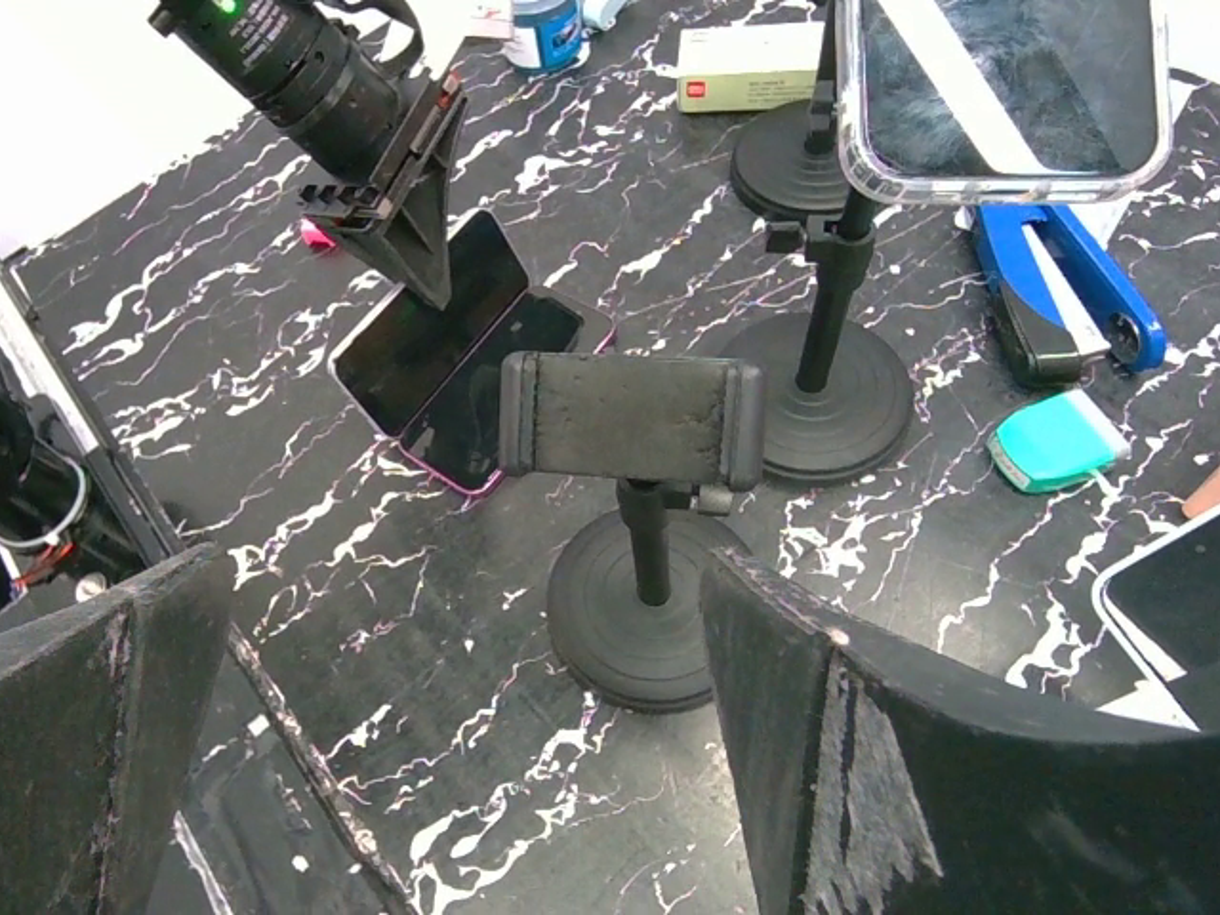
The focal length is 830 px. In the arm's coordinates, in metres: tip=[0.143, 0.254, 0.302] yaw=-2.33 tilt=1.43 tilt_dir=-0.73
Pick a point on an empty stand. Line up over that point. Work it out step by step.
Empty stand: pixel (633, 420)
Where the gripper would land: (611, 814)
Gap right in the image ≈ 0.033 m
Gap up in the image ≈ 0.073 m
Image right, in the arm's axes = (cos(yaw), sin(yaw)) = (cos(-2.33), sin(-2.33)) = (-0.688, -0.725)
Image up, in the arm's axes = (-sin(yaw), cos(yaw)) = (0.725, -0.688)
Move = gap right × image right + gap up × image up = 0.033 × (-0.688, -0.725) + 0.073 × (0.725, -0.688) = (0.030, -0.074) m
Goal = tip + move = (0.143, 0.254) + (0.030, -0.074) = (0.173, 0.180) m
Length of the move = √(0.030² + (-0.074)²) = 0.080 m
Lined up before the move (within 0.02 m)? 0.080 ≥ 0.02, so no
